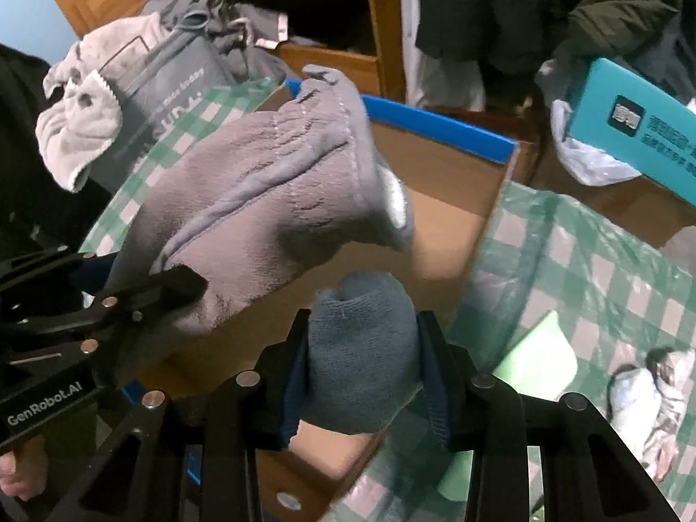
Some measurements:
Of the blue-grey sock and the teal box, which has the smaller depth?

blue-grey sock

From this photo, how wide is the blue-grey sock in centimeters? A rough figure will do.

4

I need the actual distance from the blue-grey sock at (365, 369) to the teal box at (624, 115), not the on-screen one. [centimeters] A rough figure will do.

48

